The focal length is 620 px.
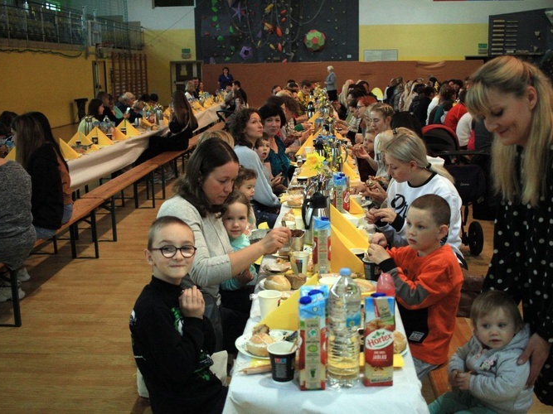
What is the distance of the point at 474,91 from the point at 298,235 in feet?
4.81

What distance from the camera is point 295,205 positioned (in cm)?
444

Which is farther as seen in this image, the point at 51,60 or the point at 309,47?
the point at 309,47

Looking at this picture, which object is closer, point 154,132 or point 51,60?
point 154,132

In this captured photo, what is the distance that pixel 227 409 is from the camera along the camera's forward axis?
186cm

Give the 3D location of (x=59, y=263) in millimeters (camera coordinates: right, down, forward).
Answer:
(-2018, 528, 5731)

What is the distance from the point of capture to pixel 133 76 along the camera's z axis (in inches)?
878

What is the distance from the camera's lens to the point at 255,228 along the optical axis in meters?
4.06

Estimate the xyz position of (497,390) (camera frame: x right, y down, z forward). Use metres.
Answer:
(0.74, 0.62, 2.06)

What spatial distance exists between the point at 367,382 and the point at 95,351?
259 cm

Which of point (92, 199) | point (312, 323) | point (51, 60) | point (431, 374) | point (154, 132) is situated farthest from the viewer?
point (51, 60)

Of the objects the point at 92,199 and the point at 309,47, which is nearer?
the point at 92,199

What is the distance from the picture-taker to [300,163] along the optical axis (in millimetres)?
6381

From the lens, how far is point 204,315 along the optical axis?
2.55 meters

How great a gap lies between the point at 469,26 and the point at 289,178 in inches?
734

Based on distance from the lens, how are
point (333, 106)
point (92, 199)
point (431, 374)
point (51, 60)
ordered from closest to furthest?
point (431, 374), point (92, 199), point (333, 106), point (51, 60)

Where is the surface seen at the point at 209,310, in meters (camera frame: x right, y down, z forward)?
(-0.29, 0.44, 2.64)

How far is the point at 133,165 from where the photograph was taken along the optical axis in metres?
9.96

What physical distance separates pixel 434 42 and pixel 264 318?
22350 millimetres

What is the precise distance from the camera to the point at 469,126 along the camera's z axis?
7868 mm

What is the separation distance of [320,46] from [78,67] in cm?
898

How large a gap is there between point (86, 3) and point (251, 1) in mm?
5966

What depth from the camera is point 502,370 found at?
6.73 ft
